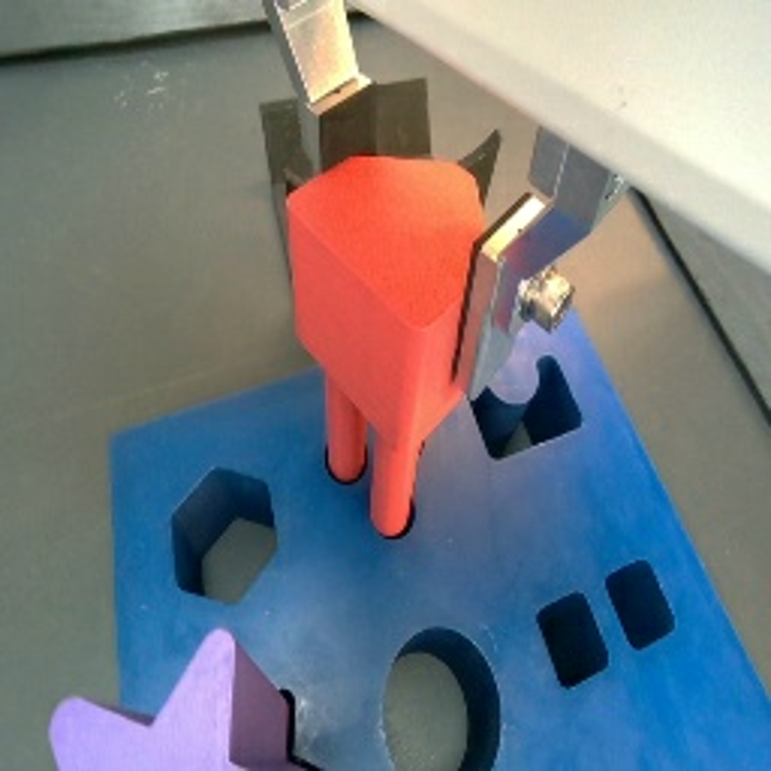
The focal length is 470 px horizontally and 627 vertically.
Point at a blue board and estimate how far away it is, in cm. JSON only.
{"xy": [558, 579], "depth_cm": 19.1}
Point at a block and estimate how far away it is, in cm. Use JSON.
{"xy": [377, 248], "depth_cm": 12.5}
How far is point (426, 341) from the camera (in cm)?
11.3
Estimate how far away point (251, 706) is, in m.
0.09
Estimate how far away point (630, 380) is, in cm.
29.4
